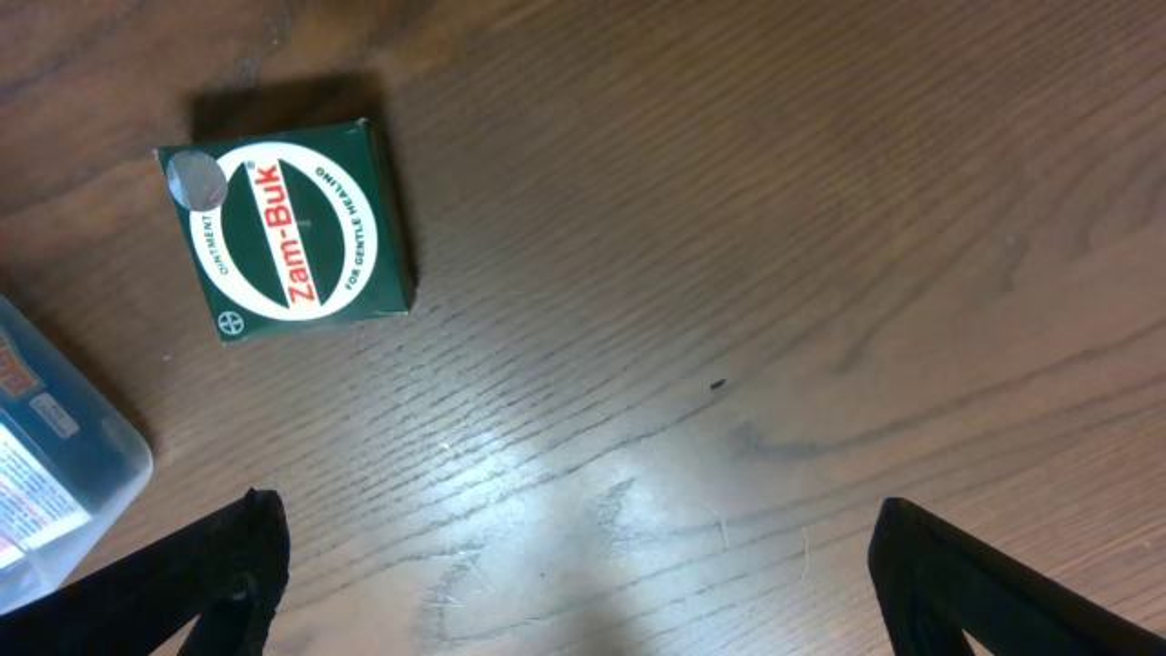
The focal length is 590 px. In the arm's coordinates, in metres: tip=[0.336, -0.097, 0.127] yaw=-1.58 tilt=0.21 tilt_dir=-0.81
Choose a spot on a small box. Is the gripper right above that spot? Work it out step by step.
Small box: pixel (285, 197)
Spot straight below the gripper: (525, 315)
Gap right in the image ≈ -0.073 m
Gap up in the image ≈ 0.047 m
Image right, in the arm's axes = (cos(yaw), sin(yaw)) = (cos(-1.58), sin(-1.58)) = (-0.009, -1.000)
Image up, in the arm's axes = (-sin(yaw), cos(yaw)) = (1.000, -0.009)
Move = gap right * image right + gap up * image up = -0.073 * (-0.009, -1.000) + 0.047 * (1.000, -0.009) = (0.048, 0.073) m
New position = tip + move = (0.336, -0.097) + (0.048, 0.073) = (0.384, -0.024) m
Distance to move = sqrt(0.048^2 + 0.073^2) = 0.087 m
Lined up (within 0.02 m)? 0.087 >= 0.02, so no
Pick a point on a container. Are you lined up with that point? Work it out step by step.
Container: pixel (75, 452)
Spot straight below the gripper: (525, 315)
Gap right in the image ≈ -0.157 m
Gap up in the image ≈ -0.038 m
Image right, in the arm's axes = (cos(yaw), sin(yaw)) = (cos(-1.58), sin(-1.58)) = (-0.009, -1.000)
Image up, in the arm's axes = (-sin(yaw), cos(yaw)) = (1.000, -0.009)
Move = gap right * image right + gap up * image up = -0.157 * (-0.009, -1.000) + (-0.038) * (1.000, -0.009) = (-0.037, 0.157) m
New position = tip + move = (0.336, -0.097) + (-0.037, 0.157) = (0.299, 0.060) m
Distance to move = sqrt((-0.037)^2 + 0.157^2) = 0.161 m
Lined up (within 0.02 m)? 0.161 >= 0.02, so no
